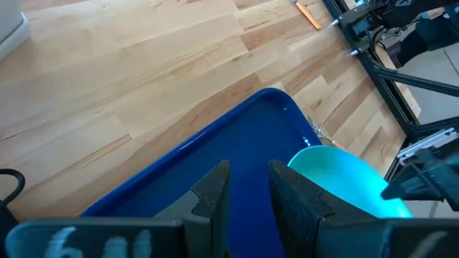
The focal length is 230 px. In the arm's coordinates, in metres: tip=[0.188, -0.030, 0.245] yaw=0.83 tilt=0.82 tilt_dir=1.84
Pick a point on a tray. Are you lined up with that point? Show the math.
Tray: at (260, 133)
Going straight down, the gripper lands at: (146, 195)
Error right in the picture ≈ 0.200 m
Error up in the picture ≈ 0.122 m
Picture right, in the arm's axes = (cos(yaw), sin(yaw)) = (cos(0.83), sin(0.83)) = (0.675, 0.738)
Picture up, in the arm's axes = (-sin(yaw), cos(yaw)) = (-0.738, 0.675)
Move = error right × picture right + error up × picture up = 0.200 × (0.675, 0.738) + 0.122 × (-0.738, 0.675) = (0.045, 0.230) m
Goal = tip + move = (0.188, -0.030) + (0.045, 0.230) = (0.233, 0.200) m
Length of the move = √(0.045² + 0.230²) = 0.234 m
Lined up (within 0.02 m)? 0.234 ≥ 0.02, so no
